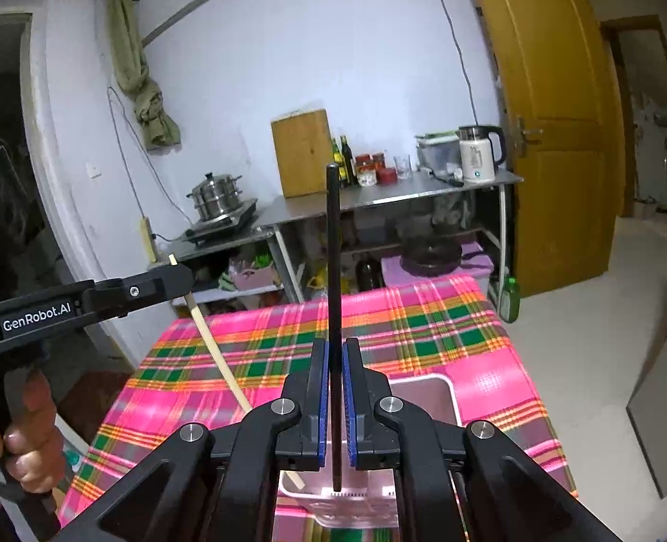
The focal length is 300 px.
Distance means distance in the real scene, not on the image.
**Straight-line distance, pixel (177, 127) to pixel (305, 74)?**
0.82 m

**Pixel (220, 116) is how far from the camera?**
1.44 m

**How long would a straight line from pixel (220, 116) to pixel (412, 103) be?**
1.07 m

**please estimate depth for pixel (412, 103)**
1.35 m

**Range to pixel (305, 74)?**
1.32 m

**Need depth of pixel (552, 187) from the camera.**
1.13 m

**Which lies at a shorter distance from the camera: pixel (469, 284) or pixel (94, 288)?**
Pixel (94, 288)

